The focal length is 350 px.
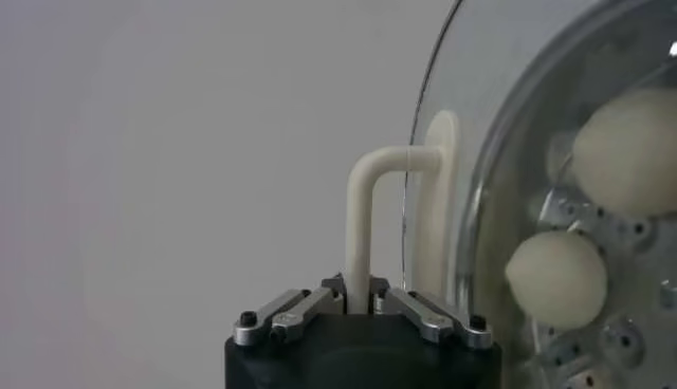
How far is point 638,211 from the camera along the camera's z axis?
20.3cm

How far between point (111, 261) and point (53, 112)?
22.8 centimetres

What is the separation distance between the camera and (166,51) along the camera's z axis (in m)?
0.477

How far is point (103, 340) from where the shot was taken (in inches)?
20.71

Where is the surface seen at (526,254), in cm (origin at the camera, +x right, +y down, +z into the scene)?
(14.2, 4.4, 26.4)

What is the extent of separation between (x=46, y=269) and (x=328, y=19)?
21.62 inches

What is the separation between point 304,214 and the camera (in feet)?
1.656

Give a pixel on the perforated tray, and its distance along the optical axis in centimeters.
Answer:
(603, 339), 23.6 centimeters

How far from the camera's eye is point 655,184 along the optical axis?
0.188m

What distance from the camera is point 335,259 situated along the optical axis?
0.518 meters

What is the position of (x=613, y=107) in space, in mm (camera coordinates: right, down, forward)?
(165, -54, 208)

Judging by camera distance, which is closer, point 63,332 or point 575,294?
point 575,294

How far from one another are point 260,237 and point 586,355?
1.312 feet

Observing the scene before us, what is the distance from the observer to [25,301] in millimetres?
519

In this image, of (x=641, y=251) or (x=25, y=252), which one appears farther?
(x=25, y=252)

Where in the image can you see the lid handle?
[360, 223]

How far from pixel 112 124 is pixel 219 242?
226 millimetres

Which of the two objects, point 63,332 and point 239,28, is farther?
point 63,332

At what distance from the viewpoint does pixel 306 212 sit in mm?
504
